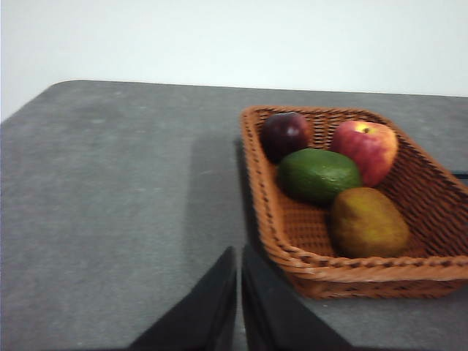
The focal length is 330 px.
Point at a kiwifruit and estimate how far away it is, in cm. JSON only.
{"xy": [368, 222], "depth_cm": 27.0}
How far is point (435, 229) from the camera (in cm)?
30.2
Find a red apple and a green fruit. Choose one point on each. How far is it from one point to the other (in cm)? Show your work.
Red apple: at (366, 148), depth ≈ 34.8 cm
Green fruit: at (319, 173), depth ≈ 32.5 cm
Gap in the image plane ≈ 6.1 cm
Depth gap = 34.8 − 32.5 = 2.3 cm
Distance = √(gap in the image plane² + depth gap²) = √(6.1² + 2.3²) = 6.5 cm
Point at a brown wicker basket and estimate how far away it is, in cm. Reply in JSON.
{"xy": [259, 190], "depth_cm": 27.7}
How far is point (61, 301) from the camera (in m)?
0.244
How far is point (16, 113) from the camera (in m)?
0.522
